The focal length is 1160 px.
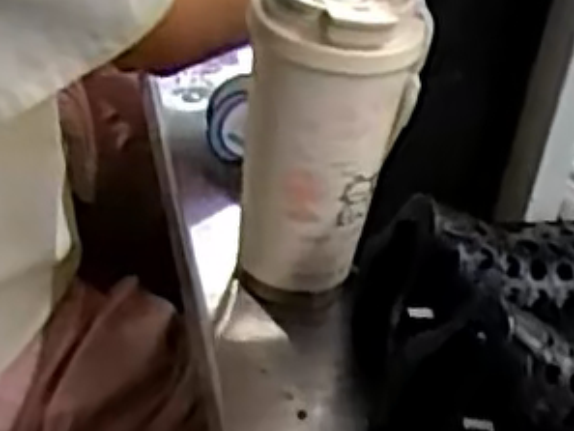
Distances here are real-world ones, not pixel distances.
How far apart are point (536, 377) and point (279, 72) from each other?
0.651ft

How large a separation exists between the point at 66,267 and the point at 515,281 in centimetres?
42.1

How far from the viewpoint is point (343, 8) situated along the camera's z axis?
54.1 centimetres

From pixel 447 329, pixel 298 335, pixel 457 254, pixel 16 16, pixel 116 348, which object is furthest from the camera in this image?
pixel 116 348

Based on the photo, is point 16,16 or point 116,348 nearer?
point 16,16

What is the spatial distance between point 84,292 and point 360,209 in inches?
13.35

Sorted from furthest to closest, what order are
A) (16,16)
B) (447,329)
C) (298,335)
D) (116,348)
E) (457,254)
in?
(116,348) > (16,16) > (298,335) > (457,254) > (447,329)

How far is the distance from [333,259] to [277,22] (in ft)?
0.482

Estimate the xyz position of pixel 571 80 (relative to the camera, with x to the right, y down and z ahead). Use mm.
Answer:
(147, -70, 598)

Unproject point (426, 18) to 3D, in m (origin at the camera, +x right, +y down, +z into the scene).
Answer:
(0.070, -0.099, 0.587)

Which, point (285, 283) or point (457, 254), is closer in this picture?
point (457, 254)

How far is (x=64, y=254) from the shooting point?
33.41 inches

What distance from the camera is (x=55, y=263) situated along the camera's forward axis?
83.8cm

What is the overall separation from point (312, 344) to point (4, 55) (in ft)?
0.864

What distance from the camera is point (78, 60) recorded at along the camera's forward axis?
733 mm

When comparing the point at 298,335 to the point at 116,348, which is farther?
the point at 116,348

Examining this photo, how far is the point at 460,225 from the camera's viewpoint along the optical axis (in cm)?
56.2

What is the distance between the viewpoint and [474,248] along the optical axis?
1.816 ft

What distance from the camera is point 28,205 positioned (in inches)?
32.30

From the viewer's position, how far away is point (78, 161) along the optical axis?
1.067 metres

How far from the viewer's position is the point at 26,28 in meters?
0.717

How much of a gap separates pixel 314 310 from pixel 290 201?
0.267ft

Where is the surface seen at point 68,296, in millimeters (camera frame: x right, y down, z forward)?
(-165, 62, 894)
